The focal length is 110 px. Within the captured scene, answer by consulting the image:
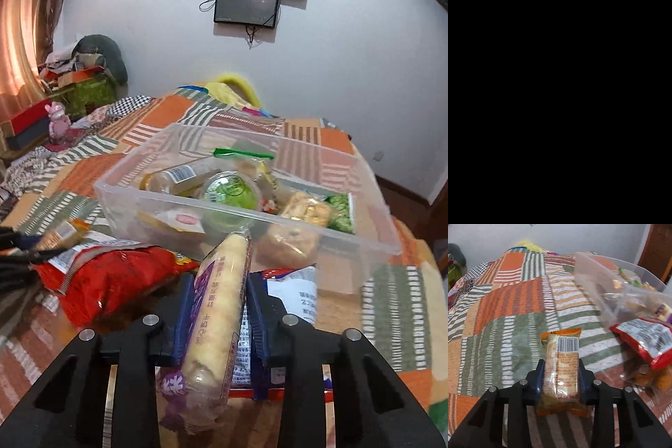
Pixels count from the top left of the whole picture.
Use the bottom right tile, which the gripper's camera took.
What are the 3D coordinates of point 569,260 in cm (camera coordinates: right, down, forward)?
(4.9, -40.2, 45.4)

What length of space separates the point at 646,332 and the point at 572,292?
0.527ft

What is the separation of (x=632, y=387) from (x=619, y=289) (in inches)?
4.71

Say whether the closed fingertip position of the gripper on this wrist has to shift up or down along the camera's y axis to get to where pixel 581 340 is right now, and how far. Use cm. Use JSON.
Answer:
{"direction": "up", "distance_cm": 2.8}

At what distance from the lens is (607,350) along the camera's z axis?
12.8 centimetres

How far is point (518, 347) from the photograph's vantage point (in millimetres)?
136

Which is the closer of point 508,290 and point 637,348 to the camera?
point 637,348

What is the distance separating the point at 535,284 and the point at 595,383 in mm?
230

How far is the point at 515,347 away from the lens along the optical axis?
135 mm

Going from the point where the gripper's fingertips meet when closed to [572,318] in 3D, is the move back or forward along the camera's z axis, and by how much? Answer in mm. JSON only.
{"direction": "forward", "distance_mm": 34}

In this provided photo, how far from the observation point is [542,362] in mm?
103

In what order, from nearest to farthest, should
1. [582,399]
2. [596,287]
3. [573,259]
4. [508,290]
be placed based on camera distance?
1. [582,399]
2. [596,287]
3. [508,290]
4. [573,259]

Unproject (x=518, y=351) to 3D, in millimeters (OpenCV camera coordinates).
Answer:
(-55, 21, 133)

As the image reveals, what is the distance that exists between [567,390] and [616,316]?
0.379ft

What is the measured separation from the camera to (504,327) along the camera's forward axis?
148 millimetres

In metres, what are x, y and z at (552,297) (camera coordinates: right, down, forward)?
(-0.015, -0.076, 0.199)

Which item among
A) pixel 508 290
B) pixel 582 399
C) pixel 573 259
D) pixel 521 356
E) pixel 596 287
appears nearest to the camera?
pixel 582 399

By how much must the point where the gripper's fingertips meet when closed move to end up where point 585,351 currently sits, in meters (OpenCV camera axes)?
(0.032, -0.014, 0.002)

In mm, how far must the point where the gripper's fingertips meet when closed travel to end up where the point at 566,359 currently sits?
35

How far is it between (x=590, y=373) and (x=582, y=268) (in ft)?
0.631

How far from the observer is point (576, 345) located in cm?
10.6

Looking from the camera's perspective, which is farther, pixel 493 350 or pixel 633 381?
pixel 493 350

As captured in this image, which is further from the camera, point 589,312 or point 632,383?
point 589,312

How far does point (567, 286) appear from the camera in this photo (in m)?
0.217

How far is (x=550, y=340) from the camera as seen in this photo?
0.111 m

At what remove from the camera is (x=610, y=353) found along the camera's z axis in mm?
125

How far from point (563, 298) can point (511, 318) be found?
0.104m
